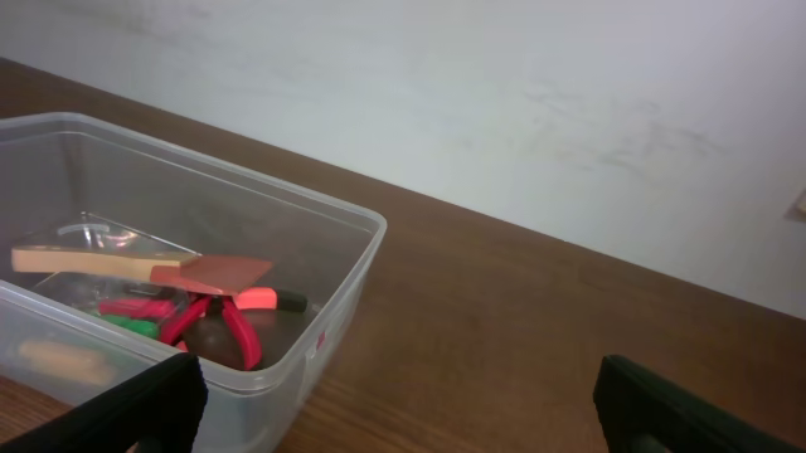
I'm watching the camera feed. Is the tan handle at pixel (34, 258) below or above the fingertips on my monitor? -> Above
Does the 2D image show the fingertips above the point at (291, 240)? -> No
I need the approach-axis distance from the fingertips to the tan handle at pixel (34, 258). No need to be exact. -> 190 mm
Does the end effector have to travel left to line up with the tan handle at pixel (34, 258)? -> Yes
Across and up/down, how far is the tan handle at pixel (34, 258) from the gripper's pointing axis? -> Left by 273 mm, down by 77 mm
